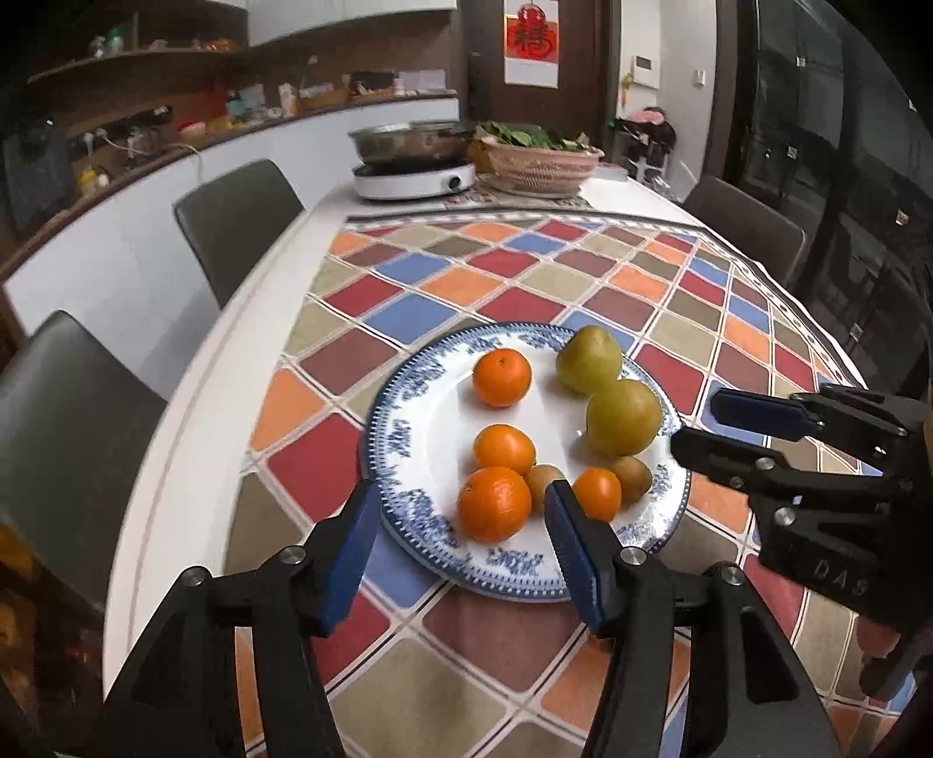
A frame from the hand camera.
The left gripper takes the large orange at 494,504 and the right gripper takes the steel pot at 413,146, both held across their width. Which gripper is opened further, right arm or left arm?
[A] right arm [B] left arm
[A]

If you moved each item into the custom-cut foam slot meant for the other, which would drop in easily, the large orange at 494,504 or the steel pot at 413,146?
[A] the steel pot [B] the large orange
[B]

